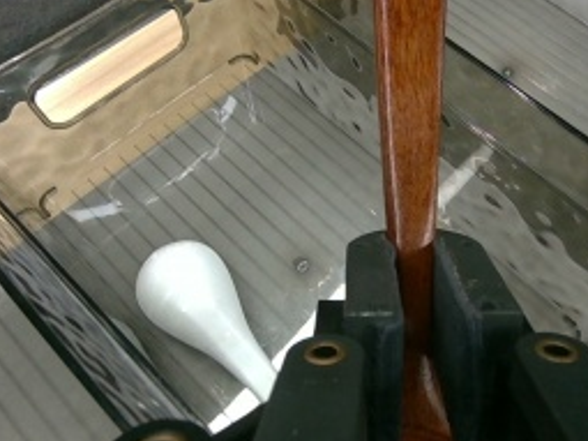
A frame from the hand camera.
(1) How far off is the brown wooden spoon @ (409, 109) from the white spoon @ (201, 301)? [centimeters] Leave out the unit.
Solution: 17.3
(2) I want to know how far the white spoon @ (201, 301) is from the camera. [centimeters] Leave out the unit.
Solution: 23.8
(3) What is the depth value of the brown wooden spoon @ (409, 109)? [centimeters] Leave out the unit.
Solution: 8.6
